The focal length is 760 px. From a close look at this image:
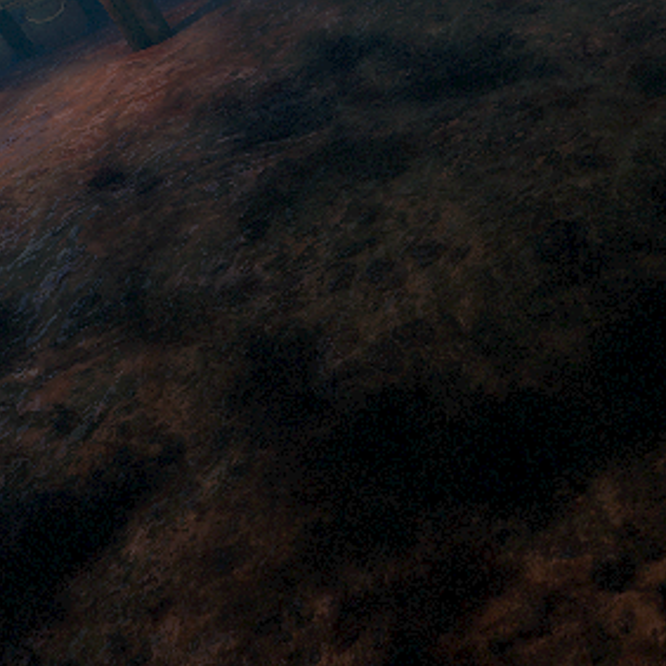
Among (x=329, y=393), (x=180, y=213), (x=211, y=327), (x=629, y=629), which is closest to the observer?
(x=629, y=629)

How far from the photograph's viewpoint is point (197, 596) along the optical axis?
2959mm

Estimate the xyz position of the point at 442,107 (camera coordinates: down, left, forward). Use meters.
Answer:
(-1.58, -0.77, 5.08)

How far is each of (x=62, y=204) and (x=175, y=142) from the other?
1.06m

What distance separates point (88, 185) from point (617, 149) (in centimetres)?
488

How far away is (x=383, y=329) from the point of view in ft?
11.5

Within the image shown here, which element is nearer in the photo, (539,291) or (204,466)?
(539,291)

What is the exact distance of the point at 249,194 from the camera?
524cm

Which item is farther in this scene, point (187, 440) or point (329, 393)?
point (187, 440)

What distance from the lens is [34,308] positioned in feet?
18.0

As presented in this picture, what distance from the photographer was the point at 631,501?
2262 mm

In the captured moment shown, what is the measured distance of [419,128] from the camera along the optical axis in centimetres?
497

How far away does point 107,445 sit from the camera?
395 cm

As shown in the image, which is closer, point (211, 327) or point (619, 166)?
point (619, 166)

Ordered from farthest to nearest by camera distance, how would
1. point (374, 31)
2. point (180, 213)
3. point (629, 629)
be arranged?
point (374, 31) > point (180, 213) > point (629, 629)

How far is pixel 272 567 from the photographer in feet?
9.50

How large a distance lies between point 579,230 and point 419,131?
1.94m

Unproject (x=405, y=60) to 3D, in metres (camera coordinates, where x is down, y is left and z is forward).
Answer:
(-2.26, -0.60, 6.01)

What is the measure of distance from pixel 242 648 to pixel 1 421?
2.44 m

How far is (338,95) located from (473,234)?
293 cm

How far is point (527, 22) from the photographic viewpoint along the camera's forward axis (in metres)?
5.44

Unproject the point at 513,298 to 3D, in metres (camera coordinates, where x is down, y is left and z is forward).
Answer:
(-0.15, -0.80, 3.21)

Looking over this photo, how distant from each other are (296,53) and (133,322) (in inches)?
154
